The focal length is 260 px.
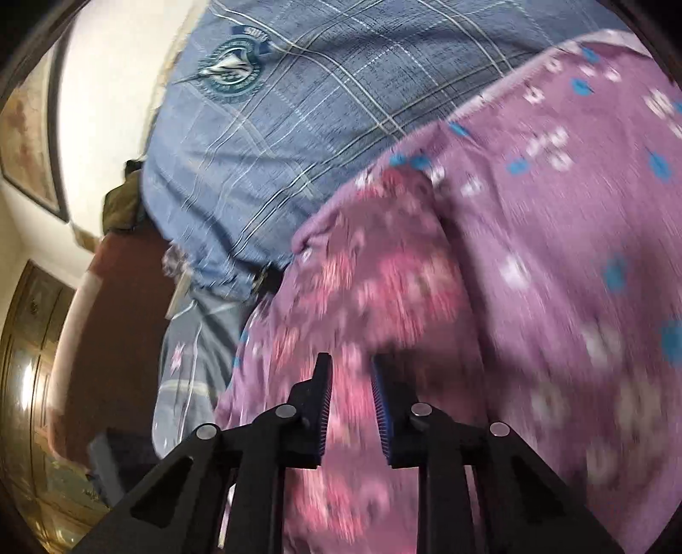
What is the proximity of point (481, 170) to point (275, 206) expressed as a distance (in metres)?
0.299

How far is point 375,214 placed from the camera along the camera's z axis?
20.7 cm

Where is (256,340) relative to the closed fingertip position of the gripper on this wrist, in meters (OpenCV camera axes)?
(-0.151, 0.046, 0.288)

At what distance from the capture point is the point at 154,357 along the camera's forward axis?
0.586 meters

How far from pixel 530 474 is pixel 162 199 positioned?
2.258 ft

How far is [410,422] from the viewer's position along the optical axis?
76 mm

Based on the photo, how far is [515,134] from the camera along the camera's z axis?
17.2 centimetres

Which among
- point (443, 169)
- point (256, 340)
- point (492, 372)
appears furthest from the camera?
point (256, 340)

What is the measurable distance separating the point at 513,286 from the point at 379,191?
0.131 metres

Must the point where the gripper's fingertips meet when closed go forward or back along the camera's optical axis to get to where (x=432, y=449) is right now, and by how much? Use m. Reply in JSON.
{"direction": "back", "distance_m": 0.068}

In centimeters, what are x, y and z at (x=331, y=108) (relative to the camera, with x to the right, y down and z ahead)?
(-1.7, -21.7, 25.6)

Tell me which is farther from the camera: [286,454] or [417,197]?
[417,197]

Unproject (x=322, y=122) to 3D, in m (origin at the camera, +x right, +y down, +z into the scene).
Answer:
(-0.029, -0.207, 0.272)

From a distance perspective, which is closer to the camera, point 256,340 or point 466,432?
point 466,432

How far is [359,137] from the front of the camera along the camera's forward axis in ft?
0.887

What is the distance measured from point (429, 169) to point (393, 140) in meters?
0.062

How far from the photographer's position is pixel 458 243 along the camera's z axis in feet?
0.595

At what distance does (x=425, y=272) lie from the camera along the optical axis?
0.158 metres

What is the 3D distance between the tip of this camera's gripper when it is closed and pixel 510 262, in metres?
0.117

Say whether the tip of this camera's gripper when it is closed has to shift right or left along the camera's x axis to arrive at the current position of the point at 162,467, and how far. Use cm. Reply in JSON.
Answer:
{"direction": "left", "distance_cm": 5.4}

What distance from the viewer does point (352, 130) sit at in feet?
0.875

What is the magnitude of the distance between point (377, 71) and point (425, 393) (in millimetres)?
302

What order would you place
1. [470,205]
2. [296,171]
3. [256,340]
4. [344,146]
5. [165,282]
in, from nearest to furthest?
[470,205] → [344,146] → [296,171] → [256,340] → [165,282]

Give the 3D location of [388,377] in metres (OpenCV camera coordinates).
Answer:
(0.017, 0.035, 0.100)

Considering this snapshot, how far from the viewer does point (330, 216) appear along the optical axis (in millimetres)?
300

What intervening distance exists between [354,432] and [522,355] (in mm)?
102

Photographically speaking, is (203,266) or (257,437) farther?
(203,266)
